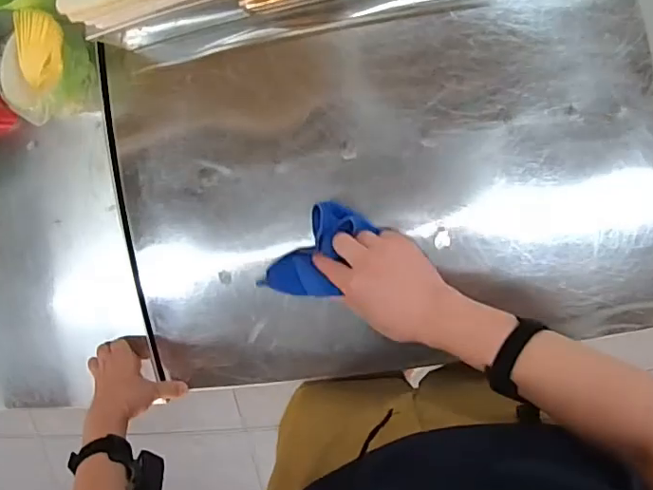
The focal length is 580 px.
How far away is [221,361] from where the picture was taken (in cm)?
71.4

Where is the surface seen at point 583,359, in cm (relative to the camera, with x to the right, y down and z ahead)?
(21.1, 9.6, 44.3)

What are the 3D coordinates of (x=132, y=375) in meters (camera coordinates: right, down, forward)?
(-0.232, 0.151, 0.650)

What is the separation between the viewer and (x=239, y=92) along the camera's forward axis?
0.646 metres

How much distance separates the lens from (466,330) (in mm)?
529

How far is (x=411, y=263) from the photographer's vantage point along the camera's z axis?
0.573 metres

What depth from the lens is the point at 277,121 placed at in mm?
645

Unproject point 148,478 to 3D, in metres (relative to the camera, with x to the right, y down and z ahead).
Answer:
(-0.191, 0.238, 0.551)

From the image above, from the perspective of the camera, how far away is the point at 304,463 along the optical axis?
591 millimetres

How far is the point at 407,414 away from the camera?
0.578 m

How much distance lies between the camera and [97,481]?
18.63 inches

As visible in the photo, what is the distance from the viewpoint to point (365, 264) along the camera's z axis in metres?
0.587
